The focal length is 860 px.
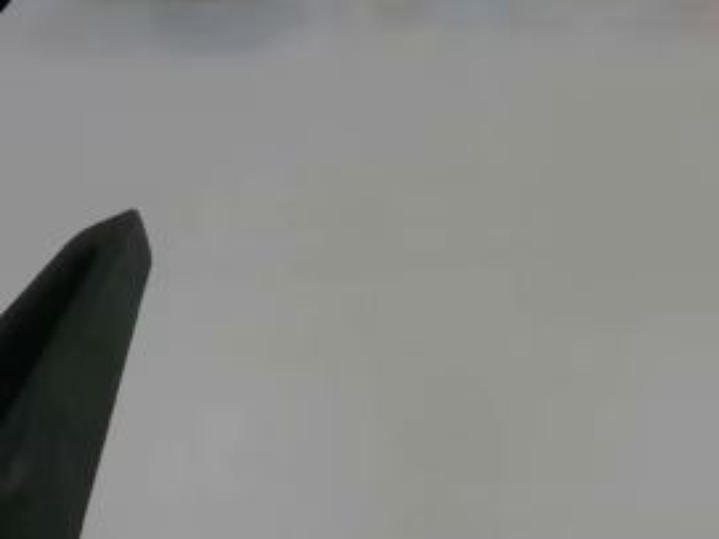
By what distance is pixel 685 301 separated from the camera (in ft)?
1.012

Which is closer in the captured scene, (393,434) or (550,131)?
(393,434)

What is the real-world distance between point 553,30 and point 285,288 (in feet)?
0.769

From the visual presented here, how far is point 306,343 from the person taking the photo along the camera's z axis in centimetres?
30.2

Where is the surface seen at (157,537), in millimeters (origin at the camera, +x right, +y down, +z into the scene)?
(-58, 77, 250)

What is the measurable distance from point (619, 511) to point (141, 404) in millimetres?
155

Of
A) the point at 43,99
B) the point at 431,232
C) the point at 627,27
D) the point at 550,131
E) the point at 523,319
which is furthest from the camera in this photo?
the point at 627,27

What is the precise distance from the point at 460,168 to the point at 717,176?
0.365 ft

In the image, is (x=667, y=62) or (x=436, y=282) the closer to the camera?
(x=436, y=282)

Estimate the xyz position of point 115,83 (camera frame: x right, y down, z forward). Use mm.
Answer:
(-120, -92, 433)

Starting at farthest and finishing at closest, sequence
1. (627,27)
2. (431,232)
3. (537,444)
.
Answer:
1. (627,27)
2. (431,232)
3. (537,444)

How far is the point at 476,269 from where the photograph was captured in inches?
12.81

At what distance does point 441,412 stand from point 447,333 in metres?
0.035

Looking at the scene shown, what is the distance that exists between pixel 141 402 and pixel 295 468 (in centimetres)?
5.9

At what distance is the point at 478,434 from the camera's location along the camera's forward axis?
271mm

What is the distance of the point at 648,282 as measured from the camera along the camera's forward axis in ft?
1.038

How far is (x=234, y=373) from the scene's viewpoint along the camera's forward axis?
0.963 ft

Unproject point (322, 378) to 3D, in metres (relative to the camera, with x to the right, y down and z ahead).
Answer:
(-0.012, 0.037, 0.291)

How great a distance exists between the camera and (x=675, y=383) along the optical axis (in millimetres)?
281

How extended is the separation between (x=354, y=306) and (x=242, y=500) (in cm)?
8.6

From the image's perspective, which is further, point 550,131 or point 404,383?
point 550,131

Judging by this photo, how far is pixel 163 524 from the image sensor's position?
25.3 centimetres

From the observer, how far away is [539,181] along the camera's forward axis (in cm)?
36.3
